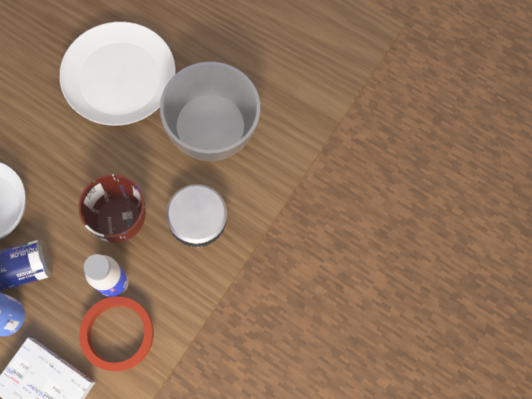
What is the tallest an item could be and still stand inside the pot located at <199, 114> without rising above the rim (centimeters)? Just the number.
6.5
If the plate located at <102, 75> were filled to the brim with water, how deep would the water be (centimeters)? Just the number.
1.8
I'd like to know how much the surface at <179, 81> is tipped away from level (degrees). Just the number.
85
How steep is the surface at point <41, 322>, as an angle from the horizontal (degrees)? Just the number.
0
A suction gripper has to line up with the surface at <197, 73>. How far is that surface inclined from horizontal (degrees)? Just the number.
85
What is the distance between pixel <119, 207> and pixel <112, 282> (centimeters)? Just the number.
14.8
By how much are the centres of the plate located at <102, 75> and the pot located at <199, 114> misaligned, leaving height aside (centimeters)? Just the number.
16.2
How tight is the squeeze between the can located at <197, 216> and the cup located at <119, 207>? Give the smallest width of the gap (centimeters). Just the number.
2.8
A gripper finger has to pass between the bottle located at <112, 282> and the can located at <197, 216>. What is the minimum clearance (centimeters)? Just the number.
8.5
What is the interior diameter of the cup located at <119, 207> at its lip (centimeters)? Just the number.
8.1
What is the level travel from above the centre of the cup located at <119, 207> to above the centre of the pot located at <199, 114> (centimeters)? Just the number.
19.6
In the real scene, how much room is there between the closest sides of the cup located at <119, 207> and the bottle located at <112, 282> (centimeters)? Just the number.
2.7
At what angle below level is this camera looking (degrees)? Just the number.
72
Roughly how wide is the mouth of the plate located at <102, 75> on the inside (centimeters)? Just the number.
17.4
